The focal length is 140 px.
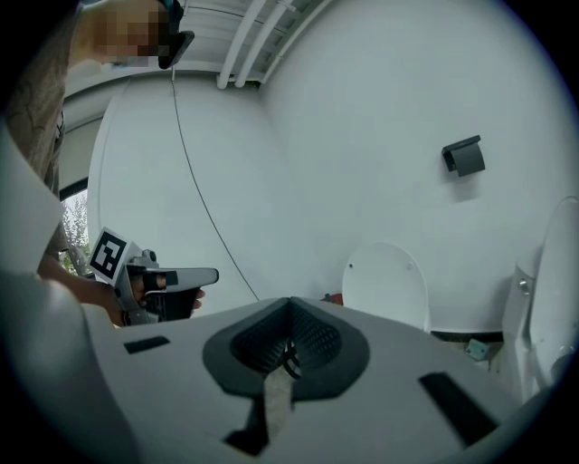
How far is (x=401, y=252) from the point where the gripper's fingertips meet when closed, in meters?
0.499

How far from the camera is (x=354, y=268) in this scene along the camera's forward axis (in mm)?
567

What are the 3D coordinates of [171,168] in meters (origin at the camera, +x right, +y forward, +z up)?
(-0.748, 0.665, 0.396)

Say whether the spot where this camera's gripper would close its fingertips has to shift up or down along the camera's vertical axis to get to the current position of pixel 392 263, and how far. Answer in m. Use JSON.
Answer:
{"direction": "down", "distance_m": 0.071}

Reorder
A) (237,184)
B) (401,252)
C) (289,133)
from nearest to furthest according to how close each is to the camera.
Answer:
(401,252)
(237,184)
(289,133)

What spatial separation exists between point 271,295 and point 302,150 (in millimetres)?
1148

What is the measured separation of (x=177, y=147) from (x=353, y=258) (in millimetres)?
1268

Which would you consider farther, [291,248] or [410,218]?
[291,248]

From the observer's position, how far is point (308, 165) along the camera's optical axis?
101.5cm

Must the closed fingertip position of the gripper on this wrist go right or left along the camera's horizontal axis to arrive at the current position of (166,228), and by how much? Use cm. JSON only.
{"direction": "left", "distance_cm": 68.9}

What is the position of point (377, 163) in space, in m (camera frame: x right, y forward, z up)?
(0.491, 0.627, 0.366)

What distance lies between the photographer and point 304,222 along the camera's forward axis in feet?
3.969

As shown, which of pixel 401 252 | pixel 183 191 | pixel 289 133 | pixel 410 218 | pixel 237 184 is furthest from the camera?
pixel 289 133

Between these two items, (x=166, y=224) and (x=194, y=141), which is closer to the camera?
(x=166, y=224)

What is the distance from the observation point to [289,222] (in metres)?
1.109

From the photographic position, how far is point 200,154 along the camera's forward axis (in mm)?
784

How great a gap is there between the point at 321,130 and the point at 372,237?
816 millimetres

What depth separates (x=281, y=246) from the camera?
1.031m

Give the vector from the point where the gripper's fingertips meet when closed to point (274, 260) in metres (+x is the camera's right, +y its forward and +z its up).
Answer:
(-0.095, 0.869, -0.170)

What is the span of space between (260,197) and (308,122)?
70.0 centimetres

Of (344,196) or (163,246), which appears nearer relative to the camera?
(163,246)

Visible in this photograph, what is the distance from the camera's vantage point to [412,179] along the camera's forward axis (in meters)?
0.512

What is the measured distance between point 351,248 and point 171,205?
1.197 m

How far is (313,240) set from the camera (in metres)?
1.198

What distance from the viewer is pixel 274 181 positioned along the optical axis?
109.9cm

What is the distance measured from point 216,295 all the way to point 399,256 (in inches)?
36.69

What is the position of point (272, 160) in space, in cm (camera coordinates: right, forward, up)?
(-13.9, 112.4, 61.3)
